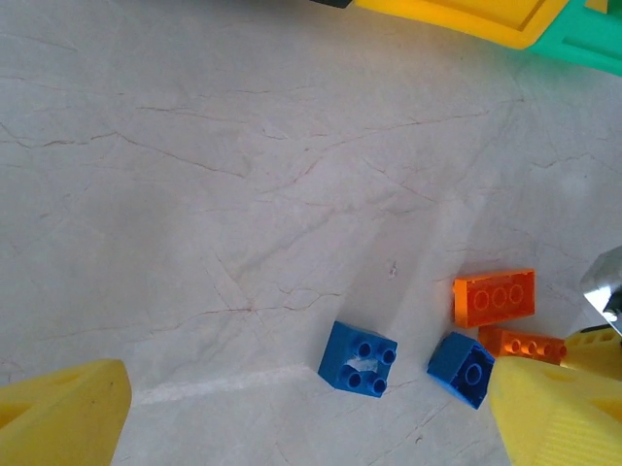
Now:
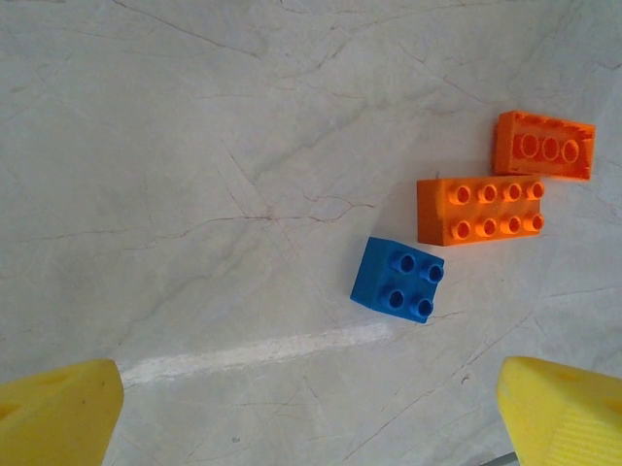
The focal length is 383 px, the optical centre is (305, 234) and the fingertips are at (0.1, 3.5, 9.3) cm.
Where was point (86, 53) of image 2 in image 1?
[101, 183]
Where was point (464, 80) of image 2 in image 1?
[418, 184]
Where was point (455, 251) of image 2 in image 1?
[406, 336]
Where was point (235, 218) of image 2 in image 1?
[220, 311]
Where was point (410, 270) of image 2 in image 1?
[367, 355]
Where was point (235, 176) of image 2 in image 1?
[221, 276]
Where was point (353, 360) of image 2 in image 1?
[319, 427]
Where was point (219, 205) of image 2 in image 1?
[207, 301]
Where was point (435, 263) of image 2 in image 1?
[389, 347]
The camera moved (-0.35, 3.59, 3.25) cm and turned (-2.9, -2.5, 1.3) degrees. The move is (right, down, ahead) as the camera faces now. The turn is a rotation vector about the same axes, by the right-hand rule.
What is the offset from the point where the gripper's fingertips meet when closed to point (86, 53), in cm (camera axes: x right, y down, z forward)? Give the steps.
In image 1: (101, 183)
Lens distortion: small
Without the rotation = (101, 183) rotated by (2.9, 2.5, -1.3) degrees = (119, 169)
Disparity in y = 169 - 53 = 116 px
Pixels from centre = 169 - 234 = -65 px
Depth = (focal length * move down - pixels from centre * move ahead) / disparity = (383 * 3.59 - (-65) * 3.25) / 116 = (1374.97 - (-211.25)) / 116 = 1586.22 / 116 = 13.7 cm
Right of the camera = (x - centre x) * depth / focal length = (86 - 305) * 13.7 / 383 = -7.8 cm
Down from the camera = (y - centre y) * depth / focal length = (53 - 234) * 13.7 / 383 = -6.5 cm
From the fingertips = (right, down, depth) - fingertips = (-7.8, -6.5, 13.7) - (0.1, 3.5, 9.3) = (-7.9, -10.0, 4.4) cm
Between the fingers? no
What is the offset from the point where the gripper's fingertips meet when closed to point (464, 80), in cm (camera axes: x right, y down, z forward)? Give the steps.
In image 1: (418, 184)
Lens distortion: small
Without the rotation = (418, 184) rotated by (2.9, 2.5, -1.3) degrees = (436, 160)
Disparity in y = 160 - 80 = 80 px
Pixels from centre = 160 - 234 = -74 px
Depth = (focal length * move down - pixels from centre * move ahead) / disparity = (383 * 3.59 - (-74) * 3.25) / 80 = (1374.97 - (-240.5)) / 80 = 1615.47 / 80 = 20.2 cm
Right of the camera = (x - centre x) * depth / focal length = (464 - 305) * 20.2 / 383 = 8.4 cm
Down from the camera = (y - centre y) * depth / focal length = (80 - 234) * 20.2 / 383 = -8.1 cm
From the fingertips = (right, down, depth) - fingertips = (8.4, -8.1, 20.2) - (0.1, 3.5, 9.3) = (8.3, -11.6, 10.9) cm
Between the fingers? no
